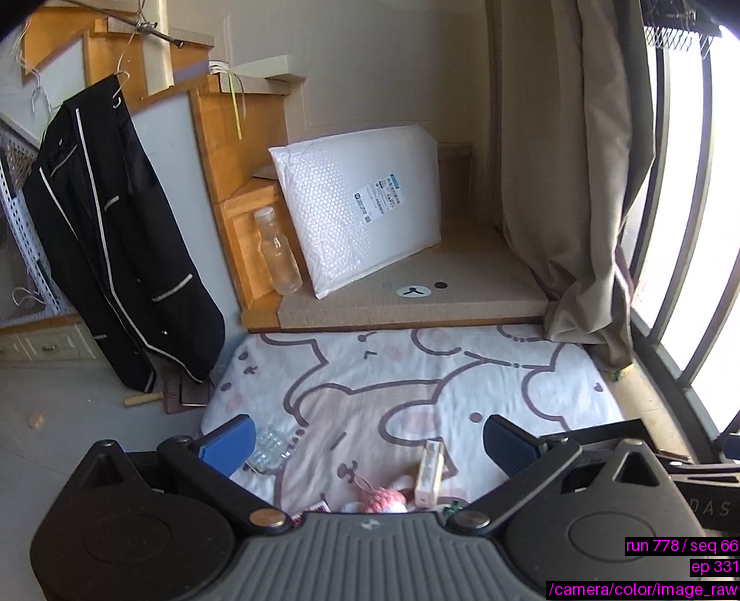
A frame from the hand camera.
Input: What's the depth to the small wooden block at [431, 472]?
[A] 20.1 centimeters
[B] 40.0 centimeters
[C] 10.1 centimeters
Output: [B]
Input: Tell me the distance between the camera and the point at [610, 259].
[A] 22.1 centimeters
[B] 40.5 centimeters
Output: [B]
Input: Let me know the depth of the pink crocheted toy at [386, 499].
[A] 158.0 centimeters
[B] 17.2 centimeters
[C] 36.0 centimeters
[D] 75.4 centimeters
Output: [C]
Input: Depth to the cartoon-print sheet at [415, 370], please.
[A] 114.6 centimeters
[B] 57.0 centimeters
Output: [B]
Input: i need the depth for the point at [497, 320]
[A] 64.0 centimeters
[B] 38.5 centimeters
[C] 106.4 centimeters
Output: [A]
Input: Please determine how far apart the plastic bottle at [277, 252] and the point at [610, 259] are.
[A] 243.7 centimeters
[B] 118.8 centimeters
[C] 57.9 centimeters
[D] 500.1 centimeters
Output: [C]
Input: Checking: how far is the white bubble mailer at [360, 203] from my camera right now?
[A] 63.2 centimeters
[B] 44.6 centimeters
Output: [A]
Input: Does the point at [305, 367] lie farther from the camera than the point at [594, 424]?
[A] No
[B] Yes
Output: [B]
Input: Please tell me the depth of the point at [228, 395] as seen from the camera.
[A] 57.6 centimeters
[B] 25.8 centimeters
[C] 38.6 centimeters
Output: [A]
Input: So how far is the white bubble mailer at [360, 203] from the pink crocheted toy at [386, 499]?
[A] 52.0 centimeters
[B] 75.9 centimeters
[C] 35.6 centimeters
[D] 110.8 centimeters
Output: [A]
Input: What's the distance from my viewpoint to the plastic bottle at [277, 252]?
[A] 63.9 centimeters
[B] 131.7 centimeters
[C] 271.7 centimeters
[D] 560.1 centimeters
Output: [A]
